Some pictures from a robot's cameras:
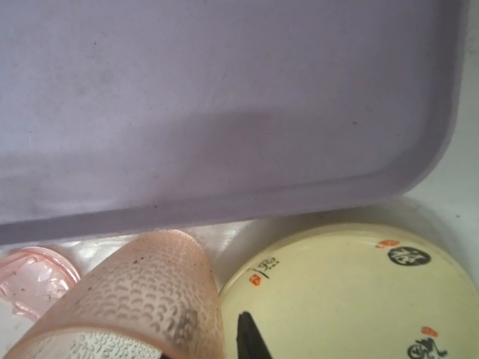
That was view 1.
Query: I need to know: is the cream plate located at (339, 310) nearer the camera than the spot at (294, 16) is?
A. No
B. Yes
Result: A
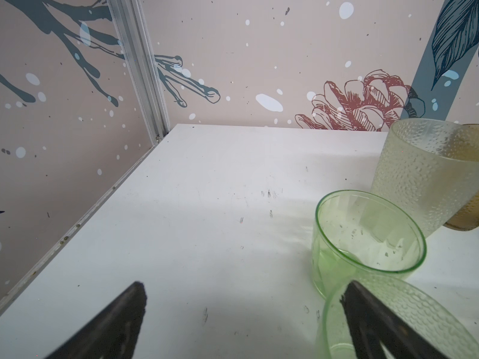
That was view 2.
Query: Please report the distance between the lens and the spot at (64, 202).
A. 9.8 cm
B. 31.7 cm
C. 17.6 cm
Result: B
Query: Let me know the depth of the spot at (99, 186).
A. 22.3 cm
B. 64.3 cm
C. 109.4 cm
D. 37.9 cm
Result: D
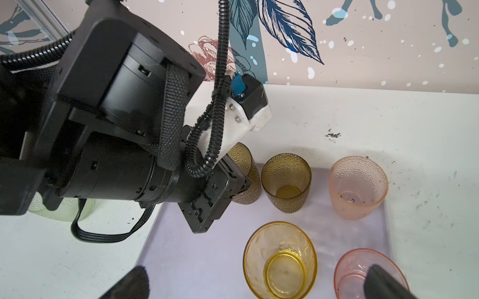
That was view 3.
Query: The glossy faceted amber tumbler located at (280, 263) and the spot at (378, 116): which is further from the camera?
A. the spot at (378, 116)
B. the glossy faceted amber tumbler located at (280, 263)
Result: A
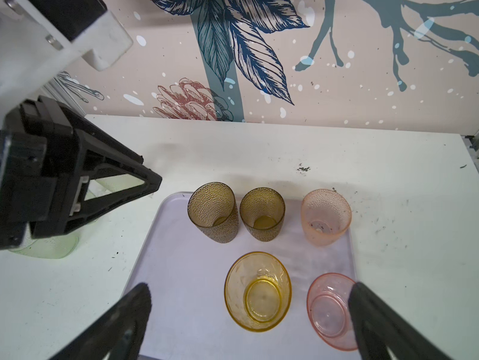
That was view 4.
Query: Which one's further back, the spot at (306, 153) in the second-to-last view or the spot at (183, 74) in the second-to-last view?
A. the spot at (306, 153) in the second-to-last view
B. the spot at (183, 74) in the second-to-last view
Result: A
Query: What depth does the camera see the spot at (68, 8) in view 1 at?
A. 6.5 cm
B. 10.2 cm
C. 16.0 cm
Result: B
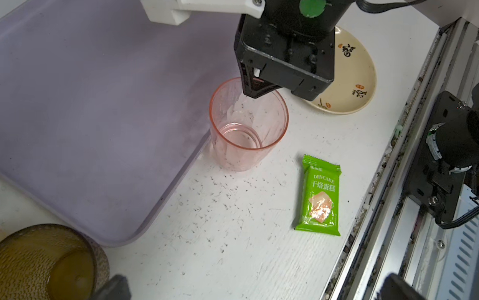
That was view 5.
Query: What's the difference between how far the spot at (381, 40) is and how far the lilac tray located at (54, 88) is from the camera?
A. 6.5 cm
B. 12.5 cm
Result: B
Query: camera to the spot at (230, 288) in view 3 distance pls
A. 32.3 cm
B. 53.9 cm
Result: A
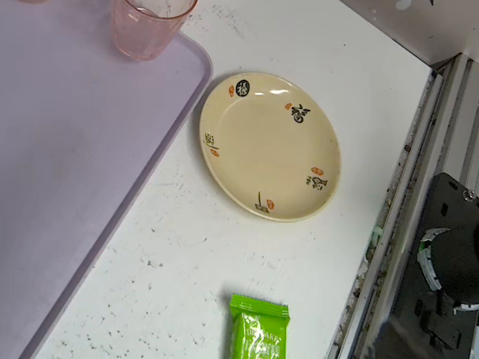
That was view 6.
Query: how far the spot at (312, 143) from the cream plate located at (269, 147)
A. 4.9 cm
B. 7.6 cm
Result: A
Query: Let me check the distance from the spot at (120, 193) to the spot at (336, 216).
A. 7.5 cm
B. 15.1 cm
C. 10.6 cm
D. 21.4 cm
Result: D
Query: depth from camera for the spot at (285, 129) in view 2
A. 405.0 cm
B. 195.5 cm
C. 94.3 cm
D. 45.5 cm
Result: D
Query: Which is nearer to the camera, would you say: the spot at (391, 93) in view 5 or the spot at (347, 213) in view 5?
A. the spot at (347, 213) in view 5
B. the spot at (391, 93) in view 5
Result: A
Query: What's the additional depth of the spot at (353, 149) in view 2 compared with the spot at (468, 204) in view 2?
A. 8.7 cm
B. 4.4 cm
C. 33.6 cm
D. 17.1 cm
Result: D
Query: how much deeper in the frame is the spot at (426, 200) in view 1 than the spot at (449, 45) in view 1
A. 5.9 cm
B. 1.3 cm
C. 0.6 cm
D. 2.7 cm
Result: D
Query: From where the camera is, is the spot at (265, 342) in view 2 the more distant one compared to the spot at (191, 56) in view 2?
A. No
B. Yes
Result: A
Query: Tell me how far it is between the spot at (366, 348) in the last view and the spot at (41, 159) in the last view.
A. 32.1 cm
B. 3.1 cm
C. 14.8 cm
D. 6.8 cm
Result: A
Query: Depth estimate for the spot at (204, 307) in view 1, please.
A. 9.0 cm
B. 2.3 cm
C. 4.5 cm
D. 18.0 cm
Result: A
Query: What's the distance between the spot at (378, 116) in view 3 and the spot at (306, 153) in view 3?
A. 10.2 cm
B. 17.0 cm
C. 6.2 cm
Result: B
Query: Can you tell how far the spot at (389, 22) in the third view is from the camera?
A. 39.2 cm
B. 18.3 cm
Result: A
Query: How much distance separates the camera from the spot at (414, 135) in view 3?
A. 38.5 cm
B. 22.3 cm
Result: A
